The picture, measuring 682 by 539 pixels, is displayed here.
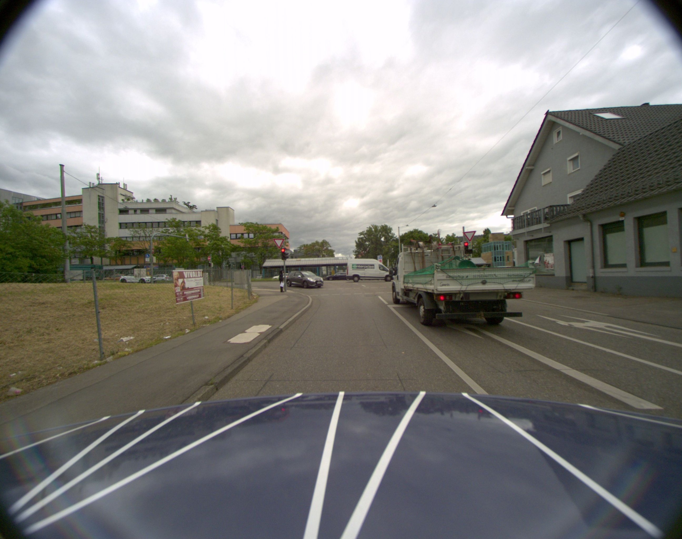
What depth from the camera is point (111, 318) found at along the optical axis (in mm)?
6972

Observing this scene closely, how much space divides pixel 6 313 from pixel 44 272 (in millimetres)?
21197

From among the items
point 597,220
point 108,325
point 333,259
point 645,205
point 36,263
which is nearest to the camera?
point 108,325

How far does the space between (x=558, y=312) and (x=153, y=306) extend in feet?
47.5

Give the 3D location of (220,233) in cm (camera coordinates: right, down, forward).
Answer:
(-2784, -893, 5469)

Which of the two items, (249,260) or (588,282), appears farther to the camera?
(249,260)

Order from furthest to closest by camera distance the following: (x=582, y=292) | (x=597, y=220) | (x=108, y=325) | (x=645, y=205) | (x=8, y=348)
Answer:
(x=582, y=292)
(x=597, y=220)
(x=645, y=205)
(x=108, y=325)
(x=8, y=348)

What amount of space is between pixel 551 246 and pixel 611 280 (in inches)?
144

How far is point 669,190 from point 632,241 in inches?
74.3

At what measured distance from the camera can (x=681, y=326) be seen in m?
5.89

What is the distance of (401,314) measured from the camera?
902cm

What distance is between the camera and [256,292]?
16.9 m

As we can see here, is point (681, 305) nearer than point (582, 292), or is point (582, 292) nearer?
point (681, 305)

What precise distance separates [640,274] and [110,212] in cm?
9294

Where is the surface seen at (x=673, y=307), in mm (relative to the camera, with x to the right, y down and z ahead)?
(10425, 1107, 7549)

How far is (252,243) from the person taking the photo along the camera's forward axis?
5569 centimetres

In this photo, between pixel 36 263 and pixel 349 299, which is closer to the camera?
pixel 349 299

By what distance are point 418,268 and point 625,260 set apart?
8583mm

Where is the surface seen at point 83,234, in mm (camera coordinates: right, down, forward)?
(-57163, -8185, 52806)

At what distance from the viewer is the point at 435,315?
6020 millimetres

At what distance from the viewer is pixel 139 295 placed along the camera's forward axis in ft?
34.6

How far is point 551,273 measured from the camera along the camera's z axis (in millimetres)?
13364

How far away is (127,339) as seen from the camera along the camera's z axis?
5.66 metres
